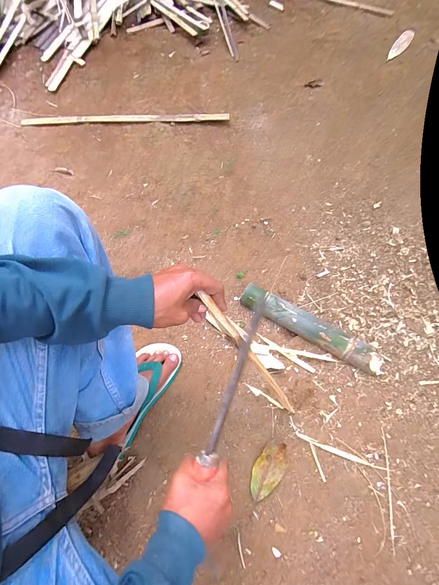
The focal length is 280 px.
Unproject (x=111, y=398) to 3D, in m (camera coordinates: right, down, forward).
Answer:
(-0.186, 0.183, 0.479)

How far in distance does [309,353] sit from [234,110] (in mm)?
967

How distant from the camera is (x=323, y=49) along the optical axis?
1.249 metres

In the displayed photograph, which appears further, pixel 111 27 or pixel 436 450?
pixel 111 27

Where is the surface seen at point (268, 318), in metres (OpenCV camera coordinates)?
(0.120, 0.063, 0.674)

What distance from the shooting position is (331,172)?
3.041ft

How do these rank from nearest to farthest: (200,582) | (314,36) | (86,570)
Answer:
(86,570), (200,582), (314,36)

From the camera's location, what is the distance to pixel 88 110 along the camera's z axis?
1124 millimetres

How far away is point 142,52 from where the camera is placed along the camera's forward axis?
1316mm

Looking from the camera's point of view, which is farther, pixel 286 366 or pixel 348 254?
pixel 348 254

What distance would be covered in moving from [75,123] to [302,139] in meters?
0.873

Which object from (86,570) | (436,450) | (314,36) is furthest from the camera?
(314,36)

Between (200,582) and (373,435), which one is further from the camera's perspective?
(373,435)

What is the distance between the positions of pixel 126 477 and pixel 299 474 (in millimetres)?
323

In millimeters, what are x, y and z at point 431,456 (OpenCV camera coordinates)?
(402, 311, 525)

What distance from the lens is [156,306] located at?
0.306m

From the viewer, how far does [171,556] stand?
0.291 metres

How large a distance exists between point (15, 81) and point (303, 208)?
4.784 feet

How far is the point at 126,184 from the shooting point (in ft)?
2.952

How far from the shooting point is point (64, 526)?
0.322 meters

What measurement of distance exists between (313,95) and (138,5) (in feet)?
3.684

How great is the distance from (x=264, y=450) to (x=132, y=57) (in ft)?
5.491

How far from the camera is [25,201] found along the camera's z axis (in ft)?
0.971
